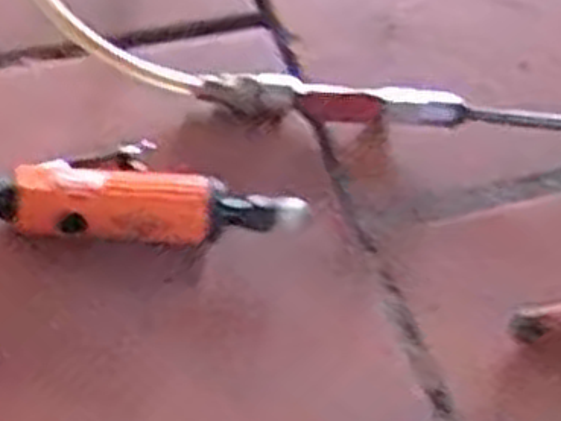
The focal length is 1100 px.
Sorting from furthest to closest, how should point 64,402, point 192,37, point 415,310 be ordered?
point 192,37, point 415,310, point 64,402

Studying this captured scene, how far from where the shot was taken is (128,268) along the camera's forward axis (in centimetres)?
63.8

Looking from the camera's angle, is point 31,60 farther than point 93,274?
Yes

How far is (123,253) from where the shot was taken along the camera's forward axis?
2.096 feet

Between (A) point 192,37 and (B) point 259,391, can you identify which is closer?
(B) point 259,391

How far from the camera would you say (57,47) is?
0.728 metres

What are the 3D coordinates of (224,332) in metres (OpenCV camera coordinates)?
(-0.033, 0.072, 0.648)

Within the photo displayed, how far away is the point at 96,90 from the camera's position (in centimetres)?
72.0

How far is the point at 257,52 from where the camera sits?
2.451ft

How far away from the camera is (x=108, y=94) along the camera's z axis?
71.7 centimetres

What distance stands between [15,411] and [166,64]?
25.3 cm

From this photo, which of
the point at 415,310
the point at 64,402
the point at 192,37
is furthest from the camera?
the point at 192,37

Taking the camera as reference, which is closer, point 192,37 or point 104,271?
point 104,271

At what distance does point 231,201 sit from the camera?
25.66 inches

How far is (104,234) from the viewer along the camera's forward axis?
63.6cm

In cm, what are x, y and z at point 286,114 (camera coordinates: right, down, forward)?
(0.3, -6.1, 71.5)

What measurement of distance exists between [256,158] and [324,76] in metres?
0.084

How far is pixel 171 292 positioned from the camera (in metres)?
0.643

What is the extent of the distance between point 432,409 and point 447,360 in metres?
0.032

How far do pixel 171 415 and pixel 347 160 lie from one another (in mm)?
203

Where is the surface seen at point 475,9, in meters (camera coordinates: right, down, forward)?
(0.135, -0.141, 0.821)

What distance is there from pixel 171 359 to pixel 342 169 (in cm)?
16.9

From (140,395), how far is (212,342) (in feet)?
0.180
